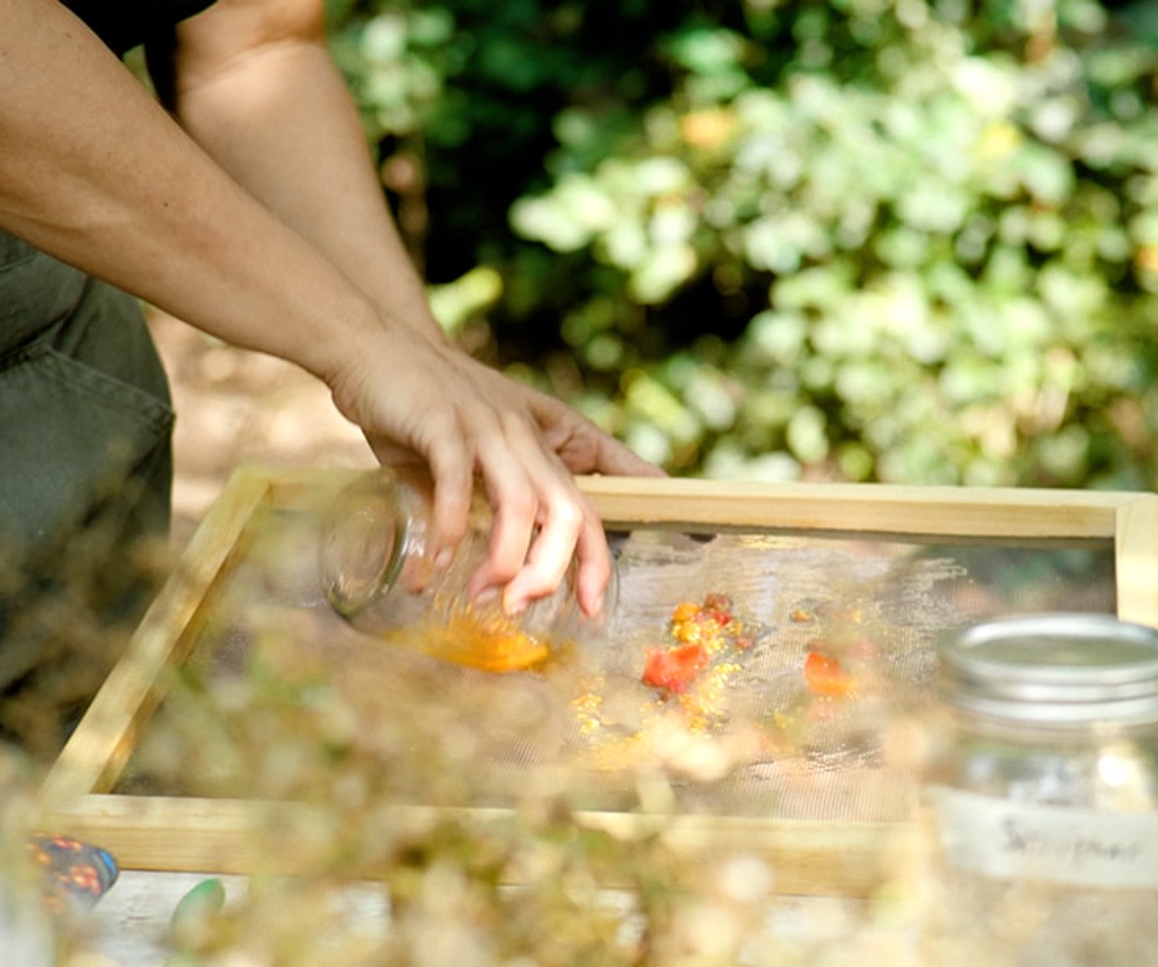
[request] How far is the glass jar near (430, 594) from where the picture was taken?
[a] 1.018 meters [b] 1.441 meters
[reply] b
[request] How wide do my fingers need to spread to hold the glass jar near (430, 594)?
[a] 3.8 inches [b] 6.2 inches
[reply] a
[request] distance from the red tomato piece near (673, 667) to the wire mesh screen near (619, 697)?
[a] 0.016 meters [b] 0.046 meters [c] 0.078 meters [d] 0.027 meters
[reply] b
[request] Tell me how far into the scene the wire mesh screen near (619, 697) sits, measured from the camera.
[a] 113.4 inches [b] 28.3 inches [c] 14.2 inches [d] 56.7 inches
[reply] d
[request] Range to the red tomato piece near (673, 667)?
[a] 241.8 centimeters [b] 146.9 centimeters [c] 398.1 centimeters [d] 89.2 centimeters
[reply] b
